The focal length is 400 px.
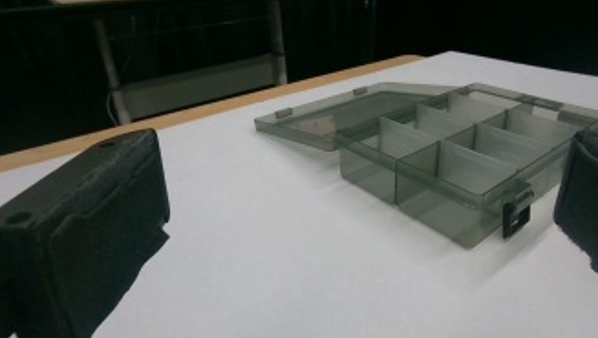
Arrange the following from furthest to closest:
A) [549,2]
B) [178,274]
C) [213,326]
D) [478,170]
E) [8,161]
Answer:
[549,2], [8,161], [478,170], [178,274], [213,326]

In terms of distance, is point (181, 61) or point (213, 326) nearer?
point (213, 326)

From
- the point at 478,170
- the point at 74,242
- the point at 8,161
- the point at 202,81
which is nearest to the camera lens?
the point at 74,242

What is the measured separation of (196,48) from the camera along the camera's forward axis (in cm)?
177.8

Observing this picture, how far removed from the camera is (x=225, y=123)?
0.457 meters

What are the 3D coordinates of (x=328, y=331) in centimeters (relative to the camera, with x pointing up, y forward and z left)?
(-8.1, 19.8, -1.5)

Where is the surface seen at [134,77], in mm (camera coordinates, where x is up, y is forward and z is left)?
(388, 1730, 692)

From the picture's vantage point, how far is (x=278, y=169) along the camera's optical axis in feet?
1.164

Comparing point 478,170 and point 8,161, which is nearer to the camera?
point 478,170

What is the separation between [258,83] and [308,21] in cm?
40.1

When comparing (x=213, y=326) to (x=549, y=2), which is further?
(x=549, y=2)

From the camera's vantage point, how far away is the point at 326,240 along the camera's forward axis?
26.1cm

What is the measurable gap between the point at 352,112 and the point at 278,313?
288mm

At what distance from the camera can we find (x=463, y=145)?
30.8 cm

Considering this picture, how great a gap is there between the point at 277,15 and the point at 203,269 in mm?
1556

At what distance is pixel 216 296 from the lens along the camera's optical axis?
0.226 metres

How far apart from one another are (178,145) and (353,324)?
279mm

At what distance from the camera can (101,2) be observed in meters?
1.013

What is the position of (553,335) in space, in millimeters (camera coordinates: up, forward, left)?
(-81, 183, -123)

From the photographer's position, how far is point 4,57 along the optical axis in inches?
60.79

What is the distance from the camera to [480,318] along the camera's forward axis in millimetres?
196

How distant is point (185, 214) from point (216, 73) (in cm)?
146.5

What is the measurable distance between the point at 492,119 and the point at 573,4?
0.649 m
